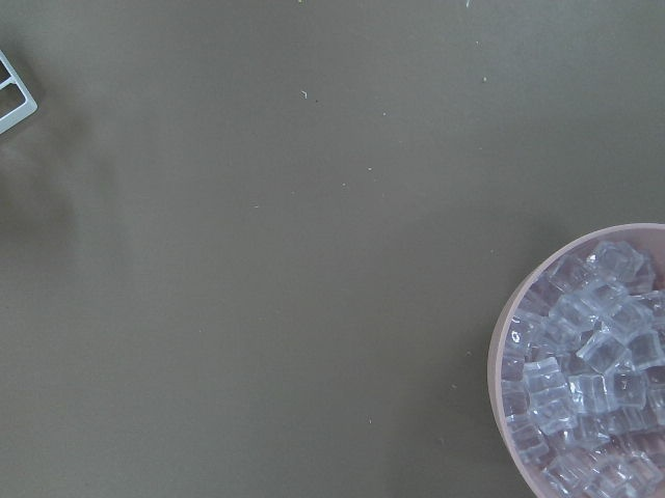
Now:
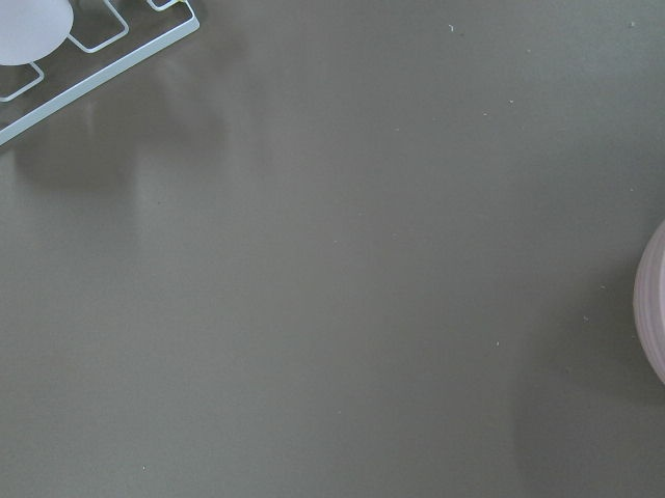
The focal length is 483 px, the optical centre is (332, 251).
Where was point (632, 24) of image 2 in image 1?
[484, 79]
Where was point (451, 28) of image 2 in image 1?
[304, 94]
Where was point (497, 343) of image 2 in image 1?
[370, 421]
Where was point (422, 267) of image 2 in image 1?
[290, 349]
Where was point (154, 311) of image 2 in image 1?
[11, 425]
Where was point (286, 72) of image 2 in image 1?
[135, 152]
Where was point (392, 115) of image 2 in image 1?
[250, 192]
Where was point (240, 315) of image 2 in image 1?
[104, 420]
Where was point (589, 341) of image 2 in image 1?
[459, 409]
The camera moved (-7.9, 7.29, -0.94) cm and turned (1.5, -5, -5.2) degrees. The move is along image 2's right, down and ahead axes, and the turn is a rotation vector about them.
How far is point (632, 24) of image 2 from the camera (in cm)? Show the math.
Same point in image 1: (484, 79)
Lens distortion: small
Corrected for the turn = (484, 79) rotated by (-1.5, 5, 5.2) degrees = (545, 104)
Shift in x = 545 - 632 = -87 px
Pixels from centre = 545 - 332 = 213 px
Depth = (focal length * move right - pixels from centre * move ahead) / shift = (483 * (-7.9) - 213 * (-0.94)) / (-87) = (-3815.7 - (-200.22)) / (-87) = -3615.48 / (-87) = 41.6 cm
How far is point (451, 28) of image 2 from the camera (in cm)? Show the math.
Same point in image 1: (304, 94)
Lens distortion: small
Corrected for the turn = (304, 94) rotated by (-1.5, 5, 5.2) degrees = (360, 108)
Shift in x = 360 - 451 = -91 px
Pixels from centre = 360 - 332 = 28 px
Depth = (focal length * move right - pixels from centre * move ahead) / shift = (483 * (-7.9) - 28 * (-0.94)) / (-91) = (-3815.7 - (-26.32)) / (-91) = -3789.38 / (-91) = 41.6 cm
